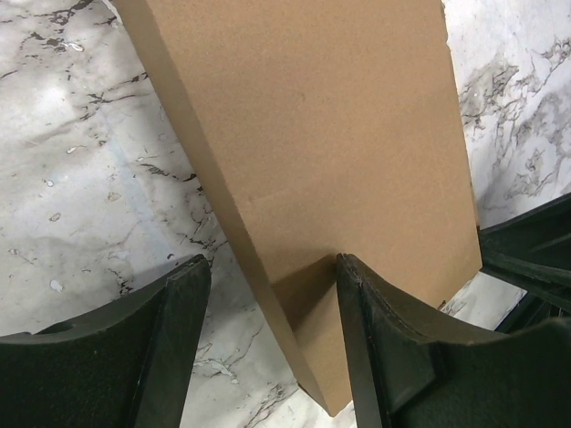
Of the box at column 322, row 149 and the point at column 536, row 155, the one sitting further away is the point at column 536, row 155.
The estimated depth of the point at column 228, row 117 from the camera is 113 millimeters.
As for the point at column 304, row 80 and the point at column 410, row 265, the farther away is the point at column 410, row 265.
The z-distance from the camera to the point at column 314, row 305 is 144 millimeters.
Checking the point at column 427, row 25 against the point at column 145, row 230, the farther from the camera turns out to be the point at column 427, row 25.
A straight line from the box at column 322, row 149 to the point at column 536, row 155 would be 276 millimeters long.
